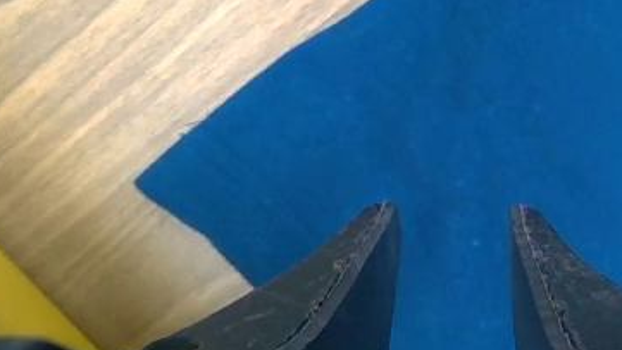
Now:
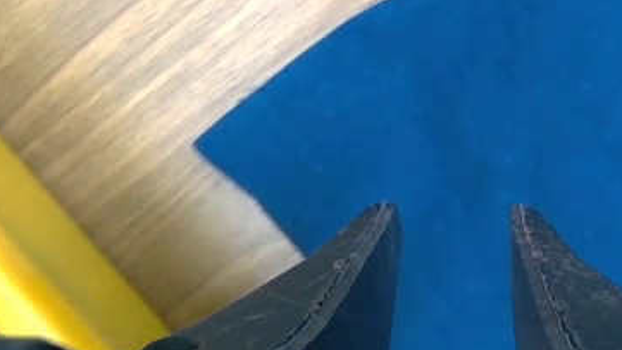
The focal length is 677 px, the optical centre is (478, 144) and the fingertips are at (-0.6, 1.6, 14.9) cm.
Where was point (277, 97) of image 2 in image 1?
[221, 130]
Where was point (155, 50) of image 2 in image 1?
[94, 86]
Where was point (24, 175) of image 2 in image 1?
out of view
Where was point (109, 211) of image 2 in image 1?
[50, 252]
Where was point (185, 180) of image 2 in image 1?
[129, 218]
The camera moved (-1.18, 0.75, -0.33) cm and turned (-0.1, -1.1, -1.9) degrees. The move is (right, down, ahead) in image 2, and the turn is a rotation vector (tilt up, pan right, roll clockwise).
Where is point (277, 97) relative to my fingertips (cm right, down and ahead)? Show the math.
In image 1: (221, 130)
Lens distortion: small
Without the rotation = (221, 130) rotated by (0.1, 1.1, 1.9) degrees = (236, 121)
Shift in x = 236 - 277 = -41 px
Pixels from centre = 236 - 478 = -242 px
Depth = (focal length · move right - pixels from centre · move ahead) / shift = (677 · (-1.18) - (-242) · (-0.33)) / (-41) = (-798.86 - 79.86) / (-41) = -878.72 / (-41) = 21.4 cm
Right of the camera = (x - centre x) · depth / focal length = (277 - 478) · 21.4 / 677 = -6.4 cm
Down from the camera = (y - centre y) · depth / focal length = (97 - 144) · 21.4 / 677 = -1.5 cm
From the fingertips = (right, down, depth) - fingertips = (-6.4, -1.5, 21.4) - (-0.6, 1.6, 14.9) = (-5.8, -3.1, 6.5) cm
Between the fingers? no
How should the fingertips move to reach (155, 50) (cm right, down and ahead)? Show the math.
In image 1: (94, 86)
Lens distortion: small
Without the rotation = (94, 86) rotated by (0.1, 1.1, 1.9) degrees = (113, 73)
Shift in x = 113 - 155 = -42 px
Pixels from centre = 113 - 478 = -365 px
Depth = (focal length · move right - pixels from centre · move ahead) / shift = (677 · (-1.18) - (-365) · (-0.33)) / (-42) = (-798.86 - 120.45) / (-42) = -919.31 / (-42) = 21.9 cm
Right of the camera = (x - centre x) · depth / focal length = (155 - 478) · 21.9 / 677 = -10.4 cm
Down from the camera = (y - centre y) · depth / focal length = (50 - 144) · 21.9 / 677 = -3.0 cm
From the fingertips = (right, down, depth) - fingertips = (-10.4, -3.0, 21.9) - (-0.6, 1.6, 14.9) = (-9.8, -4.6, 7.0) cm
Between the fingers? no
